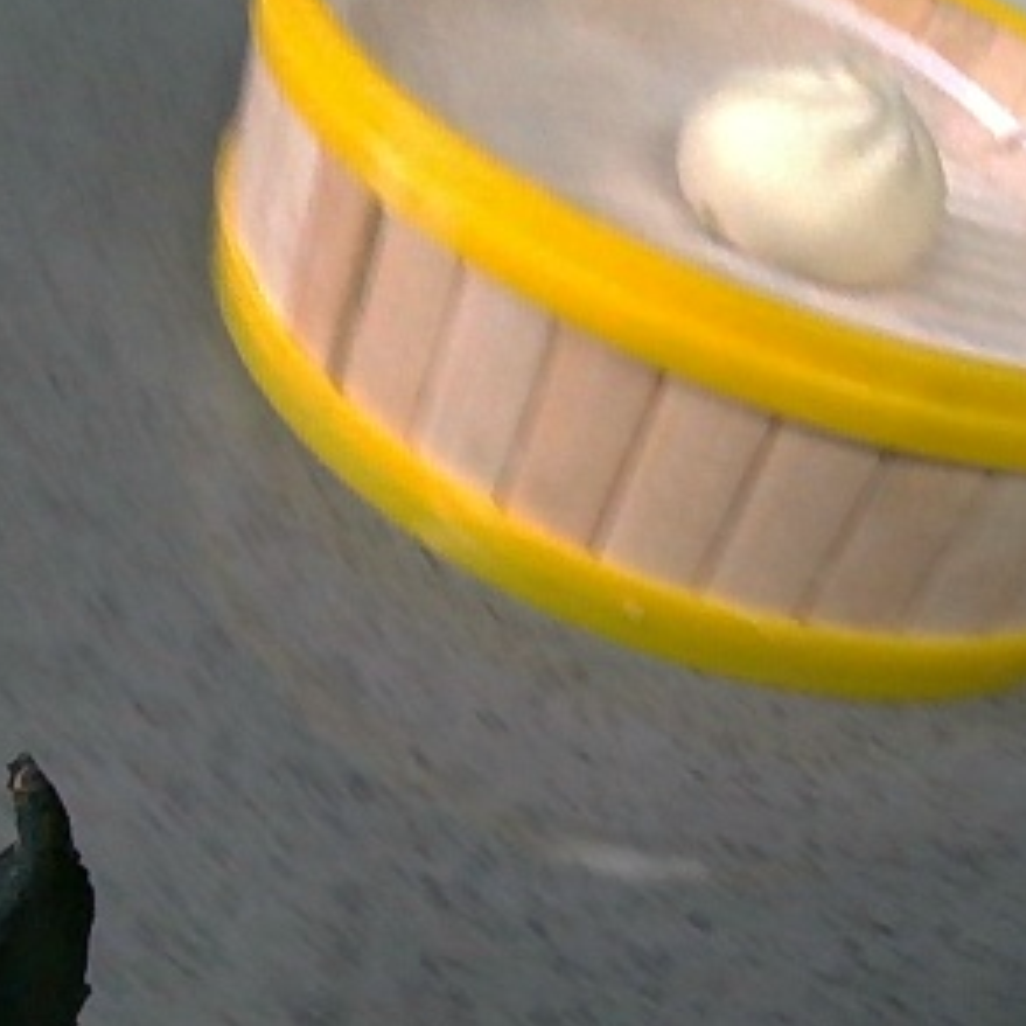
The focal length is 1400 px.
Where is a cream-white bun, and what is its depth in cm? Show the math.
Pixel: (814, 166)
Edges: (686, 115), (943, 218)
Size in the image = sqrt((943 - 686)^2 + (218 - 115)^2) = 277 px
Real size: about 5.7 cm
Distance = focal length * real size / size in the image = 1400 * 5.7 / 277 = 28.8 cm
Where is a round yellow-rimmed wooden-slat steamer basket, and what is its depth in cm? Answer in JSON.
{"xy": [607, 456], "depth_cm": 21.4}
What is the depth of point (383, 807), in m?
0.194
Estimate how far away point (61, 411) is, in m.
0.232
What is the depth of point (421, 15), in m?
0.309
